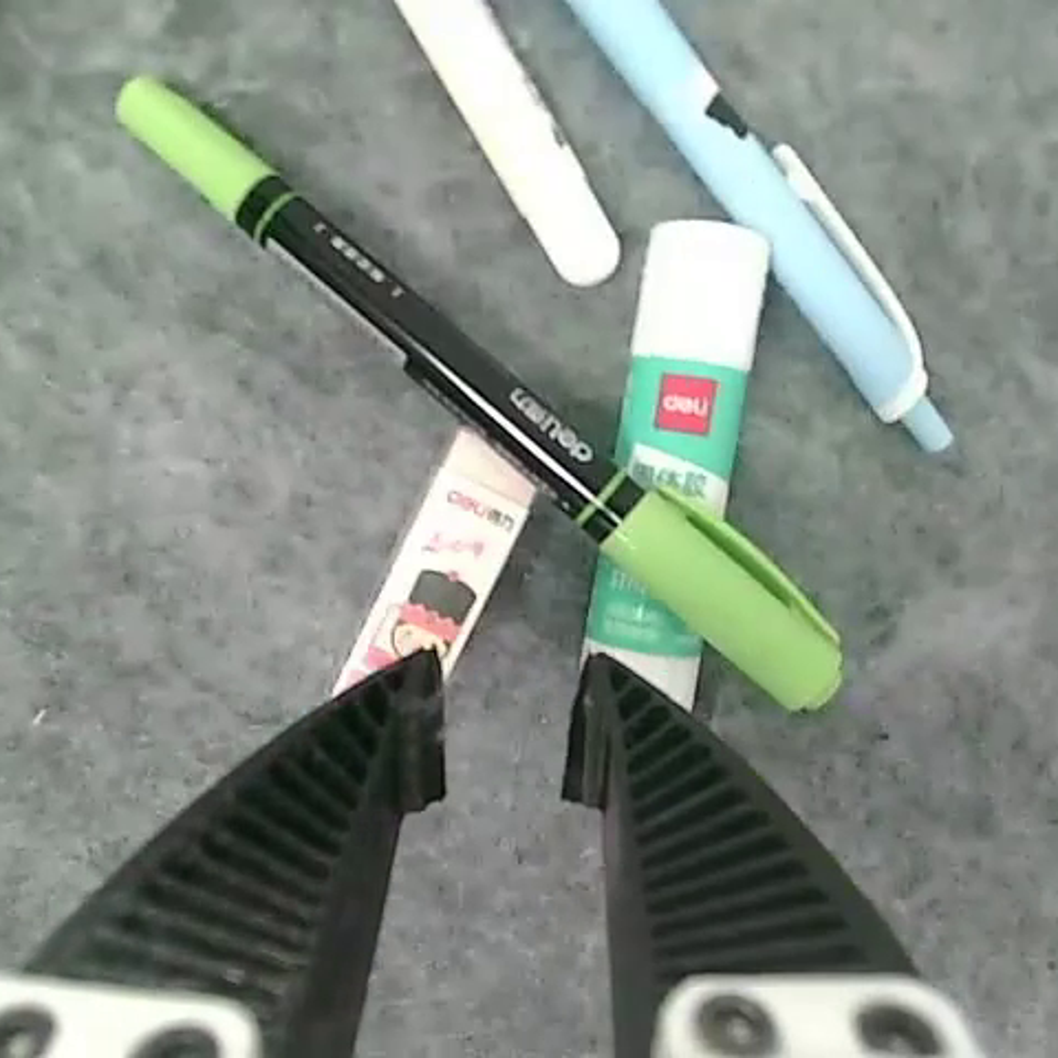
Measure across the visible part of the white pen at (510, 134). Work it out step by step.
True span ≈ 1.2 cm
Edges: (484, 150), (549, 112)
Span in pixels = √((549 − 484)² + (150 − 112)²) = 75 px
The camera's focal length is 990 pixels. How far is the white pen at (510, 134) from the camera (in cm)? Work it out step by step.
Distance = focal length × true span ÷ span in pixels = 990 × 1.2 ÷ 75 = 15.8 cm
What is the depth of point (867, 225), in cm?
17.5
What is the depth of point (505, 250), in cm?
16.6
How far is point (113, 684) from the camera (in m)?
0.165
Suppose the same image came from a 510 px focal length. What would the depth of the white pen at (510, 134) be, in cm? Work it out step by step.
Distance = focal length × true span ÷ span in pixels = 510 × 1.2 ÷ 75 = 8.2 cm
